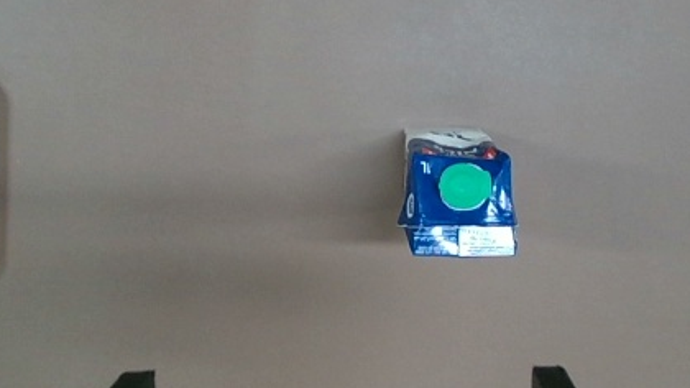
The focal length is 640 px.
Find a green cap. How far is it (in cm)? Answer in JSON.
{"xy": [465, 184], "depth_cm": 43.3}
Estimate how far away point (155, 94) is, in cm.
62.5
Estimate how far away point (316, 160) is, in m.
0.633
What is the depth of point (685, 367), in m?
0.656
